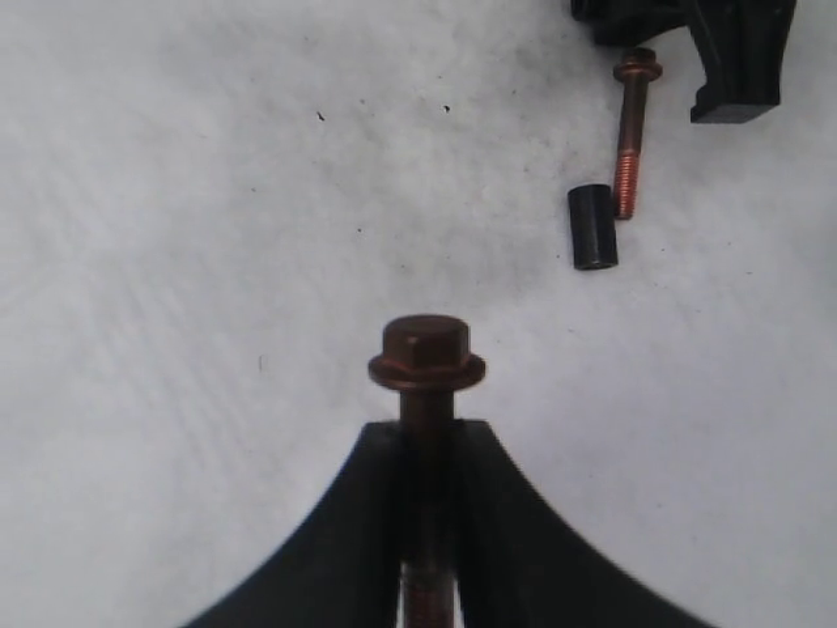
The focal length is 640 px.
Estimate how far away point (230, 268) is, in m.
0.257
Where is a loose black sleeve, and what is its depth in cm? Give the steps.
Position in the image: (591, 226)
Edges: (589, 184), (596, 268)
Span in pixels = sqrt((596 - 589)**2 + (268 - 184)**2) = 84 px
True span ~ 3.5 cm
Depth = focal length * true span / span in pixels = 640 * 3.5 / 84 = 26.7 cm
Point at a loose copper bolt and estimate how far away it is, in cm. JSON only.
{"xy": [628, 145], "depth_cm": 27.9}
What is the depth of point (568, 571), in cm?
7.1
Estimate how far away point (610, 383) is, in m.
0.271
